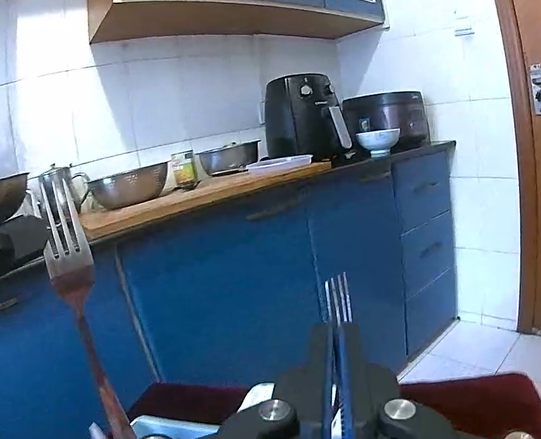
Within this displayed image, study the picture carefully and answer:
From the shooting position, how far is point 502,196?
1276 millimetres

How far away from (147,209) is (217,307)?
0.851 feet

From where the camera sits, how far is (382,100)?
4.275 feet

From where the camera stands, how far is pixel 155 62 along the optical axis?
1.20 m

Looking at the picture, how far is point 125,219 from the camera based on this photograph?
2.213 feet

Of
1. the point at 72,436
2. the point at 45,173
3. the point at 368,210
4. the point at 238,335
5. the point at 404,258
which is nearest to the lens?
the point at 72,436

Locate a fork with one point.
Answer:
(338, 299)

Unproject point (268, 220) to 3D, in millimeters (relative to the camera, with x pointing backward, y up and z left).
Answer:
(-894, -3, 4)

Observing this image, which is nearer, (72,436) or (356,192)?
(72,436)

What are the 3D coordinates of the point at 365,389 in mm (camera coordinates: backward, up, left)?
(-84, -40, -22)

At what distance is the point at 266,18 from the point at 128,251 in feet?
3.14

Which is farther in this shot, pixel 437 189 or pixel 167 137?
pixel 437 189

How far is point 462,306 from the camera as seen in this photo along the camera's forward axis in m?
1.53

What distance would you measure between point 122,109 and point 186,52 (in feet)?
1.02

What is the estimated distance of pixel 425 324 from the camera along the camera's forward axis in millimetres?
1380

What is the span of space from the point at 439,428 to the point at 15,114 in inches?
48.68

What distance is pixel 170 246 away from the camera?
29.47 inches

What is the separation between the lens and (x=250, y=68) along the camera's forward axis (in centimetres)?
143.3

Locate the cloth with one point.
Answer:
[482, 404]
